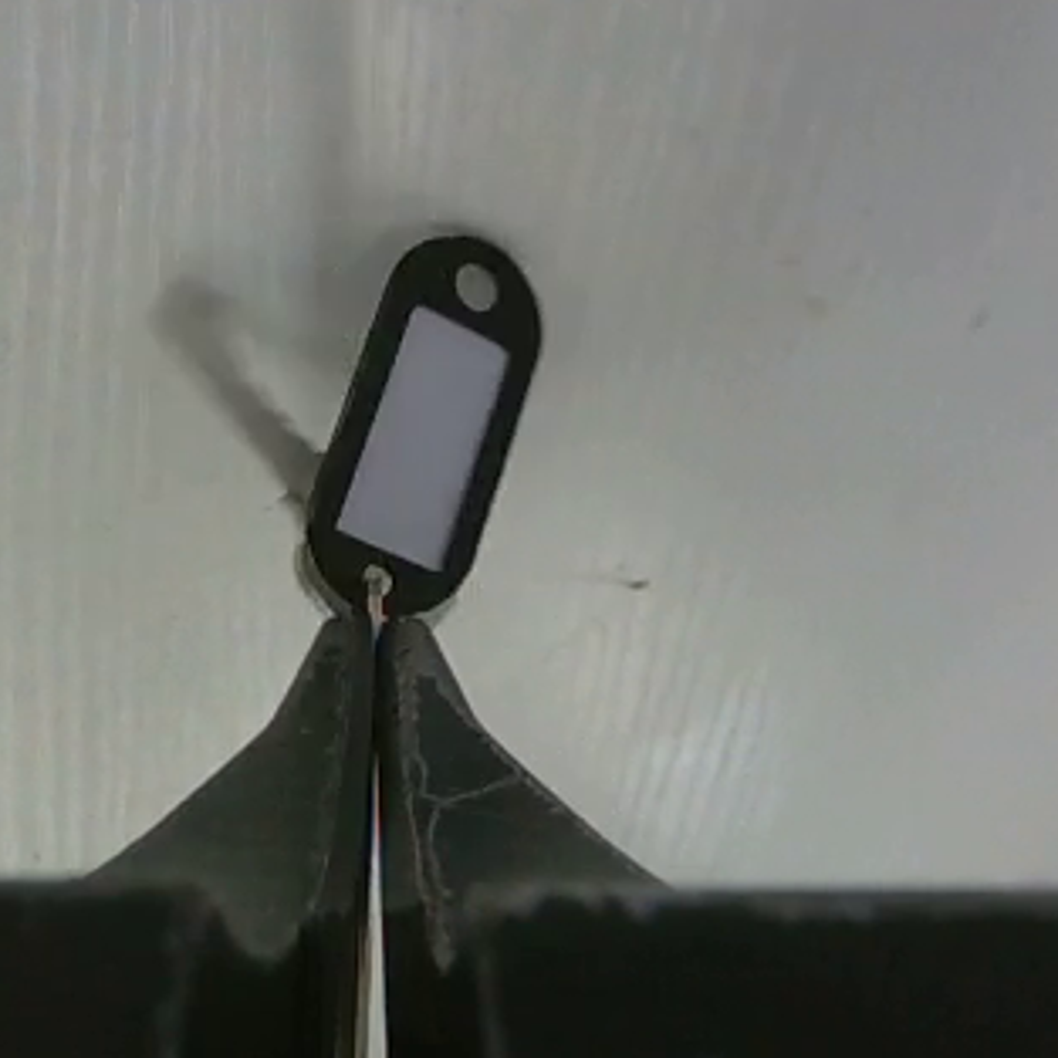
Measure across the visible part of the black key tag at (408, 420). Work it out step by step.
Real span ≈ 2.1 cm
Opposite edges: (344, 400), (505, 452)
Span in the image = √((505 - 344)² + (452 - 400)²) = 169 px
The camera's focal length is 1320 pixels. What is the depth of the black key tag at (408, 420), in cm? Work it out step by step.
Distance = focal length × real span / span in the image = 1320 × 2.1 / 169 = 16.4 cm
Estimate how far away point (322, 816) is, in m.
0.089
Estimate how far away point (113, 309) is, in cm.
16.4
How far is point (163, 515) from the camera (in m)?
0.183
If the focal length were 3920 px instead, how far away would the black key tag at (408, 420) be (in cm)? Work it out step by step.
Distance = focal length × real span / span in the image = 3920 × 2.1 / 169 = 48.7 cm
